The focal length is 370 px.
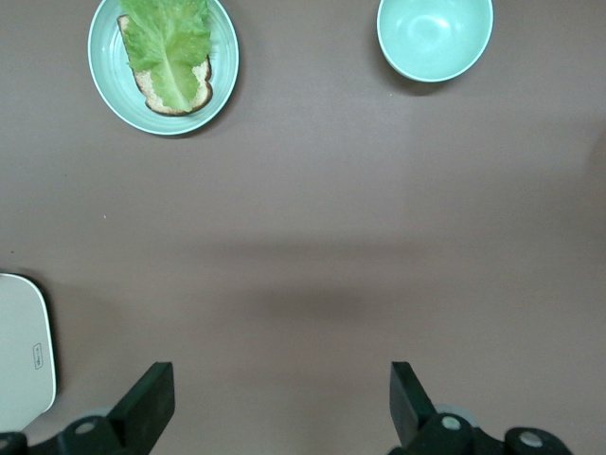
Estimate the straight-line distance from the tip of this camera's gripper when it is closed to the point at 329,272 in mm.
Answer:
377

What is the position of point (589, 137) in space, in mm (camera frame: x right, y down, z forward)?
(383, -126, 491)

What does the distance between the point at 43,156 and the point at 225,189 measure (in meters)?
0.28

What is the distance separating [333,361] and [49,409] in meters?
0.48

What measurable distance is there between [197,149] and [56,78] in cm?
22.3

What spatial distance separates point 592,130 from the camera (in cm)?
48.9

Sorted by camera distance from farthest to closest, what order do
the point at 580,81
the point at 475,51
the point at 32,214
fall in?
1. the point at 32,214
2. the point at 580,81
3. the point at 475,51

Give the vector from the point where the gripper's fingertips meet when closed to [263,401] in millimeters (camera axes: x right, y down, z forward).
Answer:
(-57, 207, 417)

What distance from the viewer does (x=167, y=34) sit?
0.47 meters

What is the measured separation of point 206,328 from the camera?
1.853ft

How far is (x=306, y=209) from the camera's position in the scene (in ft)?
1.72

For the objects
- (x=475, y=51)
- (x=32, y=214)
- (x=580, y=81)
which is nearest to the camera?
(x=475, y=51)

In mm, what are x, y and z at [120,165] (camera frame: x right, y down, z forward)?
(-269, -96, 531)

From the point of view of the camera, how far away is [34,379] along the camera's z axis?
55.3 centimetres

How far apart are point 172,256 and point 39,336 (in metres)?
0.24

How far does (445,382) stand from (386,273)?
0.20 meters

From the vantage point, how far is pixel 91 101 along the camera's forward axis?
518 millimetres

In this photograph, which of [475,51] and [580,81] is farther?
[580,81]

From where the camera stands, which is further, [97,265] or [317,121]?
[97,265]

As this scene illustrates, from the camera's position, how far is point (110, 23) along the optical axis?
48.9 centimetres

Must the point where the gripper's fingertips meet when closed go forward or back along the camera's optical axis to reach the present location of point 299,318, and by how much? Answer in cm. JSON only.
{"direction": "forward", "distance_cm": 38.9}

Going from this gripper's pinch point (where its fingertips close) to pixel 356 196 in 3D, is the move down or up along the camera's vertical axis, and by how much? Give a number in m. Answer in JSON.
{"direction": "up", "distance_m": 0.112}

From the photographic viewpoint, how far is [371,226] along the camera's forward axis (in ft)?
1.72

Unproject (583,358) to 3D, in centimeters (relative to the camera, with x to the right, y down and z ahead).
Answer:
(41.4, 18.9, 54.2)

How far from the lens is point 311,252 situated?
534 millimetres

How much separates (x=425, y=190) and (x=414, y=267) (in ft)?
0.37

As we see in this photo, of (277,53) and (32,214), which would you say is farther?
(32,214)
